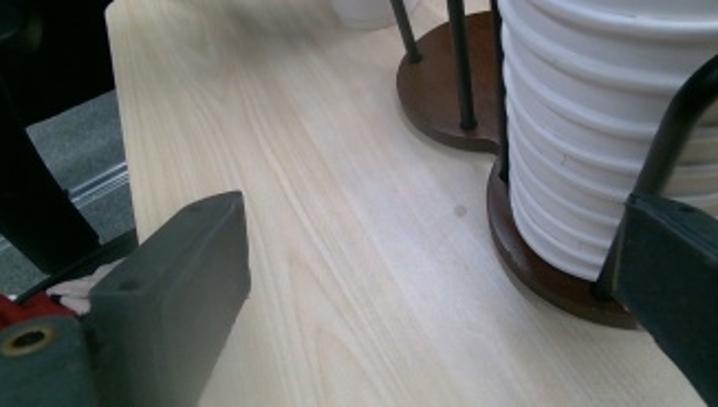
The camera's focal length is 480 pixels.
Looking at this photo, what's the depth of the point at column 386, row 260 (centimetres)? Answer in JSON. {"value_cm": 21.6}
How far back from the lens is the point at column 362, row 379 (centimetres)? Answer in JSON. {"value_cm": 18.9}
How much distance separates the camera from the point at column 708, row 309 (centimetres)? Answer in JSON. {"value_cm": 6.8}
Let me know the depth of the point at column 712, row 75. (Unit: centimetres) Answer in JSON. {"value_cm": 8.0}
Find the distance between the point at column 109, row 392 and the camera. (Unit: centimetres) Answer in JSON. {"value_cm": 6.6}
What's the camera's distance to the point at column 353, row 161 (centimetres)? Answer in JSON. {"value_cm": 25.7}
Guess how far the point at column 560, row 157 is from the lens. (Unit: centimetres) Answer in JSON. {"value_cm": 13.3}
